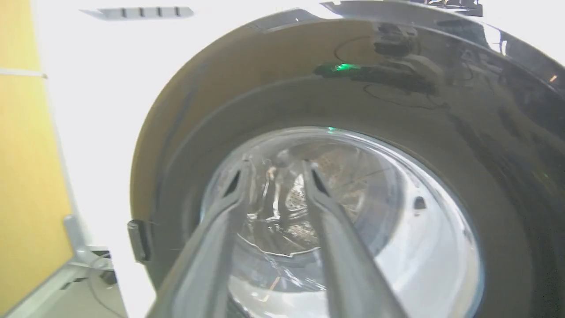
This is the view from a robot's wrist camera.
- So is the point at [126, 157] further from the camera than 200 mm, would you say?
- yes
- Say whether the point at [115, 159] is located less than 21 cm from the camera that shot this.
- no
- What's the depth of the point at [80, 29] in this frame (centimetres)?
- Estimated at 25.4 cm.
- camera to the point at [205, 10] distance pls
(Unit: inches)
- About 10.3 in.
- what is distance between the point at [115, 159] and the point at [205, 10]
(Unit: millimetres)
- They're about 227 mm apart.
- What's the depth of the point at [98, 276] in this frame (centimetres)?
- The point at [98, 276] sits about 81.2 cm away.
